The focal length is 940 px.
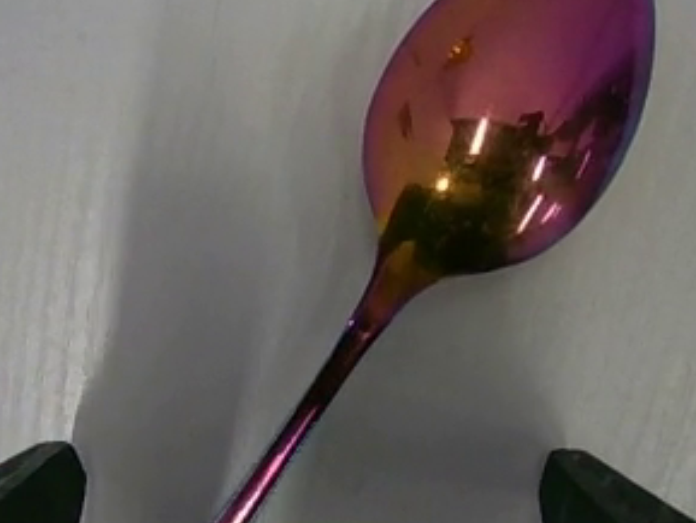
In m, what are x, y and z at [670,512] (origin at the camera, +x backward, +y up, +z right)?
(-0.110, -0.030, 0.039)

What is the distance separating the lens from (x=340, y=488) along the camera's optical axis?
148 millimetres

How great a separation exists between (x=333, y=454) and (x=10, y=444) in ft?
0.172

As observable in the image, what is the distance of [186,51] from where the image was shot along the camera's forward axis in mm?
141

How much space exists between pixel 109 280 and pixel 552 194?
6.7 cm

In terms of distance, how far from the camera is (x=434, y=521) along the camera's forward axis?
0.485 ft

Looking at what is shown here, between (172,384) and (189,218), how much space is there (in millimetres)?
26

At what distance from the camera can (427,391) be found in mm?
145

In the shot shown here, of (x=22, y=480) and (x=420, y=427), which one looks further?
(x=420, y=427)

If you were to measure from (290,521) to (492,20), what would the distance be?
0.082 m

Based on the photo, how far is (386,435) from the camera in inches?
5.76

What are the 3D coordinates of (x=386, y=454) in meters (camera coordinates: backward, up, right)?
(-0.147, -0.030, 0.006)

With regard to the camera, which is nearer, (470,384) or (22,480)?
(22,480)

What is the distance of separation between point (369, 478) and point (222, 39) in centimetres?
7.0

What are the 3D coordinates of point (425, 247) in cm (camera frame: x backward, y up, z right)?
(-13.2, 0.2, 1.1)

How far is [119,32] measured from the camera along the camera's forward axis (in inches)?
5.54

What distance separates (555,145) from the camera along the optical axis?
0.129m

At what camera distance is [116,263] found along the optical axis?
14.5cm

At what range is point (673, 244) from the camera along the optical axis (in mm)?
141

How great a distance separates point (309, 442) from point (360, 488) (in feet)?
0.036
